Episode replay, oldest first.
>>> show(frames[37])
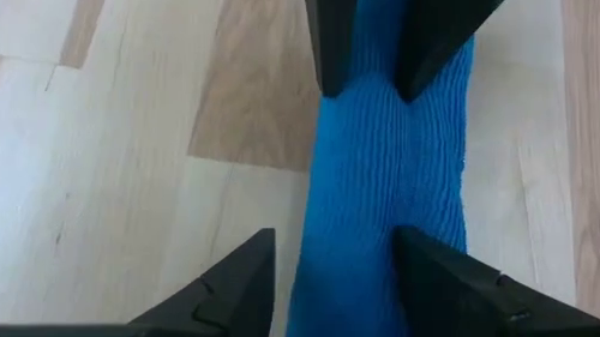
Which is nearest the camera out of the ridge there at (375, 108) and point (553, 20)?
ridge there at (375, 108)

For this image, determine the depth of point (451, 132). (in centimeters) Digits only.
12.8

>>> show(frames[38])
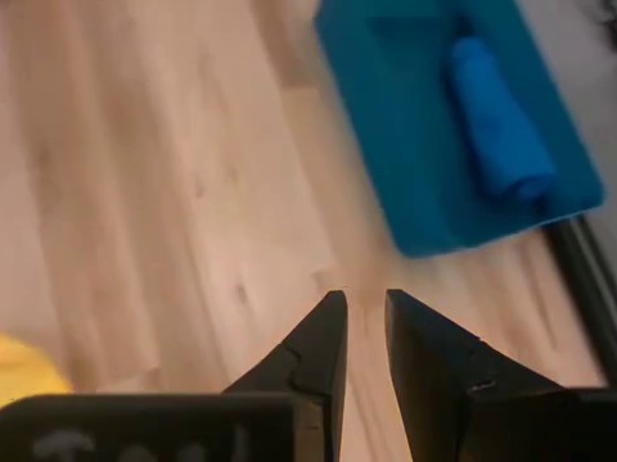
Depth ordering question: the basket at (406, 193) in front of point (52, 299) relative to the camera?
no

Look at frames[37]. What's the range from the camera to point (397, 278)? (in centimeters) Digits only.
10.3

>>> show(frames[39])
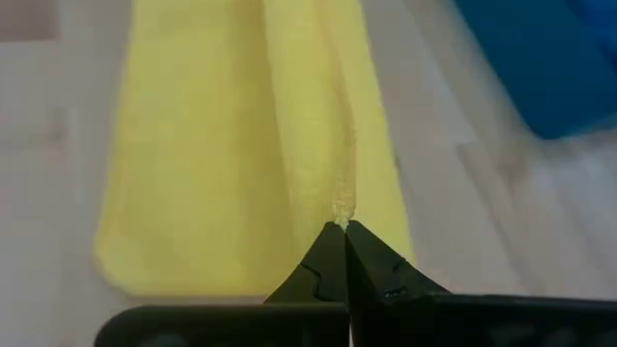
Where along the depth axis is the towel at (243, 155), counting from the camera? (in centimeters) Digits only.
19.3

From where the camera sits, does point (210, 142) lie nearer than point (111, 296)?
no

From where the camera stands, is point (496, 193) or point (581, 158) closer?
point (496, 193)

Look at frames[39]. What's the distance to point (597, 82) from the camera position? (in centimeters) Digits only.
21.9

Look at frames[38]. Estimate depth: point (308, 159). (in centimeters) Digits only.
32.5

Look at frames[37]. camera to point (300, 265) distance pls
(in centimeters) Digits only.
11.1

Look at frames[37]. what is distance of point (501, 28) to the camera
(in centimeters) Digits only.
15.4

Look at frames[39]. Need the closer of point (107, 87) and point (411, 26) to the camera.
point (107, 87)

